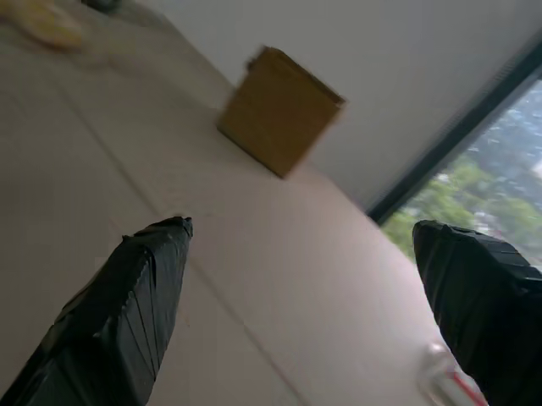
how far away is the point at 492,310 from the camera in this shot 6.8 cm
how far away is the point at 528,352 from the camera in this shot 6.2 cm
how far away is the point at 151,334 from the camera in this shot 7.0 cm
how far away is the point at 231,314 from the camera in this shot 27.7 cm
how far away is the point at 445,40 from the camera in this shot 85.0 cm
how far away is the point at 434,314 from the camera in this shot 8.8 cm
